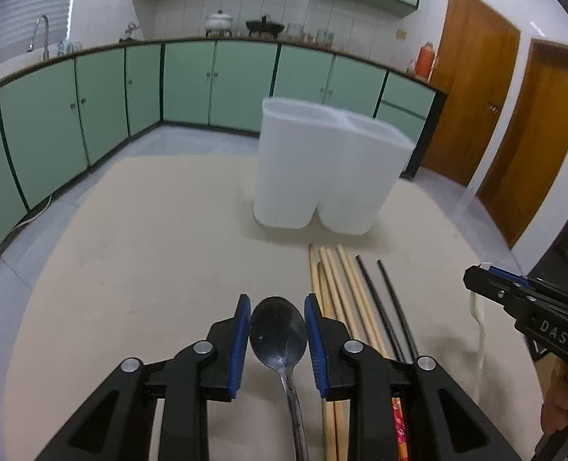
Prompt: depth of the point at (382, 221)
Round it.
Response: About 32 cm

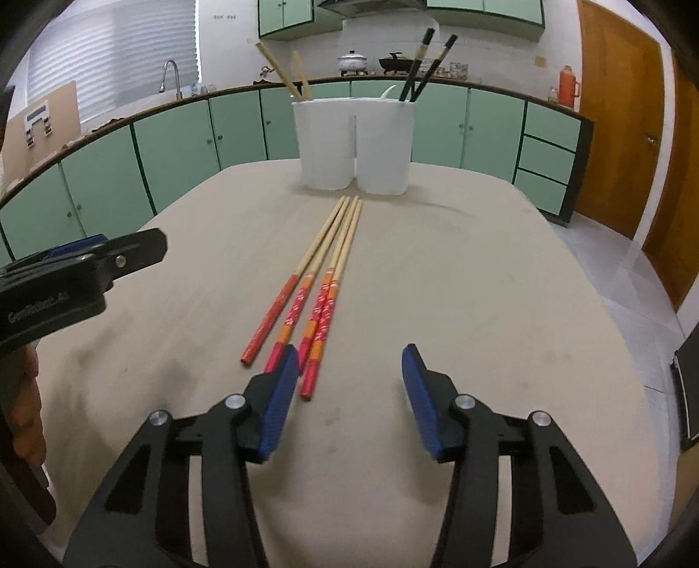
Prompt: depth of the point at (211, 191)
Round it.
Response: About 37 cm

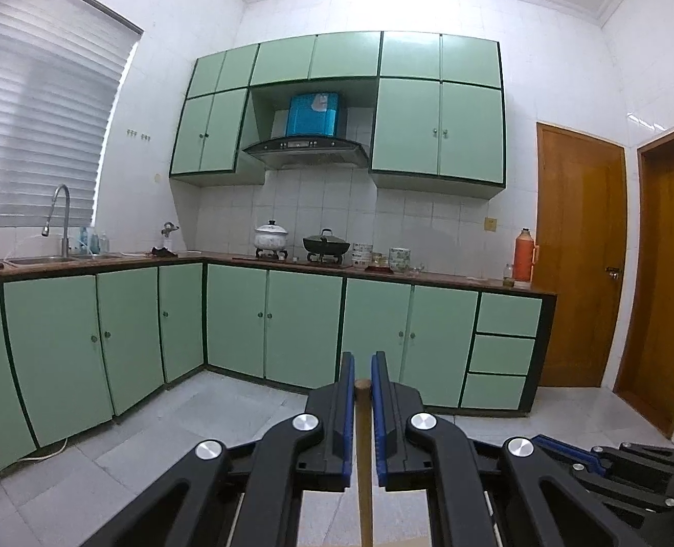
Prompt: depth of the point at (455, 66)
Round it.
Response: About 151 cm

